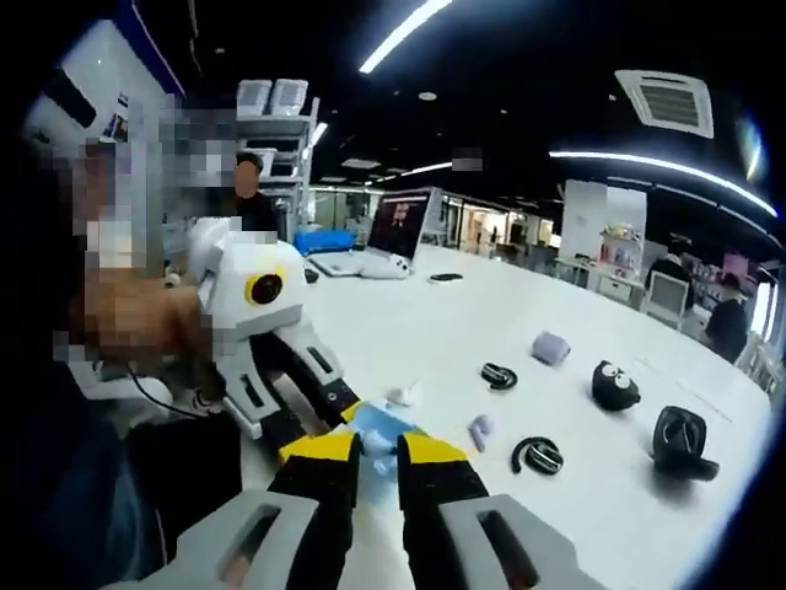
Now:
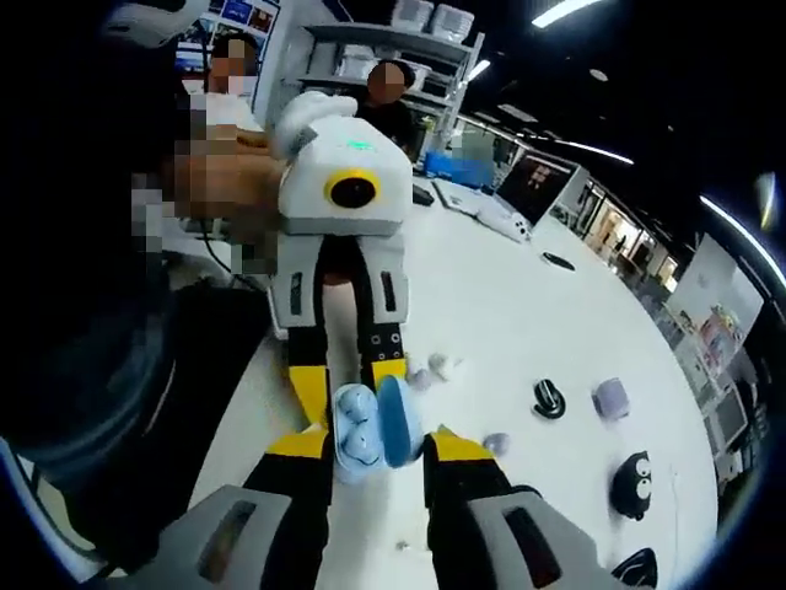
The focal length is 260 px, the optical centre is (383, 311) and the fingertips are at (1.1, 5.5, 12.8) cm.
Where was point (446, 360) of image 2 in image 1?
[401, 391]
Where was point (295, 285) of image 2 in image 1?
[247, 385]
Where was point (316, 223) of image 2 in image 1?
[246, 325]
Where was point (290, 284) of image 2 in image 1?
[242, 386]
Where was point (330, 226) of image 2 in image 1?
[258, 325]
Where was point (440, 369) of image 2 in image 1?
[400, 399]
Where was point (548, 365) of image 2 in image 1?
[481, 354]
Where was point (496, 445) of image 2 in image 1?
[482, 426]
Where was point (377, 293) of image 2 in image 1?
[312, 364]
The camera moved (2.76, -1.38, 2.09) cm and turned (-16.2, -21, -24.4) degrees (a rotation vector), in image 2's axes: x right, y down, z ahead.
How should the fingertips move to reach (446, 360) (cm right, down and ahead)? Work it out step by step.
Same point in image 1: (401, 391)
Lens distortion: too large to triangulate
Estimated depth ~ 19.7 cm
Right of the camera ~ 4.9 cm
Down from the camera ~ 3.9 cm
From the fingertips = (right, down, depth) - fingertips = (4.9, 3.9, 19.7) - (1.1, 5.5, 12.8) = (3.8, -1.6, 6.9) cm
Between the fingers? no
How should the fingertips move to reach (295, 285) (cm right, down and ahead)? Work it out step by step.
Same point in image 1: (247, 385)
Lens distortion: too large to triangulate
Estimated depth ~ 14.4 cm
Right of the camera ~ -5.1 cm
Down from the camera ~ -1.5 cm
From the fingertips = (right, down, depth) - fingertips = (-5.1, -1.5, 14.4) - (1.1, 5.5, 12.8) = (-6.2, -7.0, 1.6) cm
Between the fingers? no
